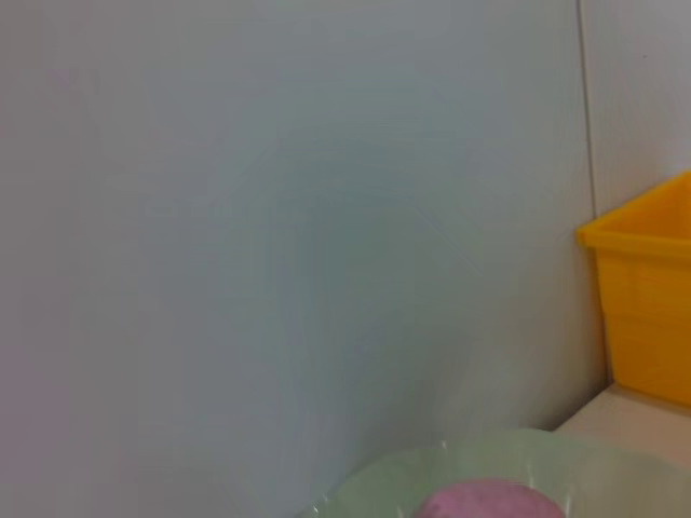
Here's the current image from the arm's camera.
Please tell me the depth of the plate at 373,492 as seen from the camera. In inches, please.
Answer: The plate at 373,492 sits about 13.6 in away.
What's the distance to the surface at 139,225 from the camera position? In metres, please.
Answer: 0.249 m.
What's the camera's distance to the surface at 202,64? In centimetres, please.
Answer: Looks like 25.7 cm.
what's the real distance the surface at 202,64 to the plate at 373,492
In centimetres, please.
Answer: Just about 22.8 cm.
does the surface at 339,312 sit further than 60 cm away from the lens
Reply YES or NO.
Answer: NO
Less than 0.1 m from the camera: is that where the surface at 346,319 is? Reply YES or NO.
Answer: NO
